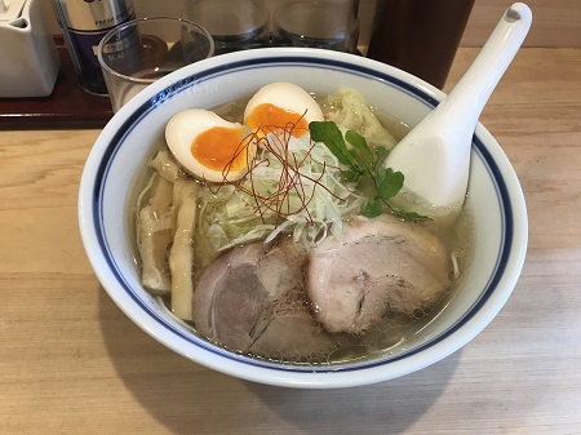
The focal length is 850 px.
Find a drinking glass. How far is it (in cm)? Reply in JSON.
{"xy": [149, 53], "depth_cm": 53.7}
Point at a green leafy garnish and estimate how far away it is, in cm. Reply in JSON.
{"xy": [363, 167], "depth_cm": 44.8}
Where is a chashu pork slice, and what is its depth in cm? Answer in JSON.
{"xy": [260, 303], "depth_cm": 40.0}
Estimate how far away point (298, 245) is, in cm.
42.0
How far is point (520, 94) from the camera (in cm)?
57.7
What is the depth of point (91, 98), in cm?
53.6
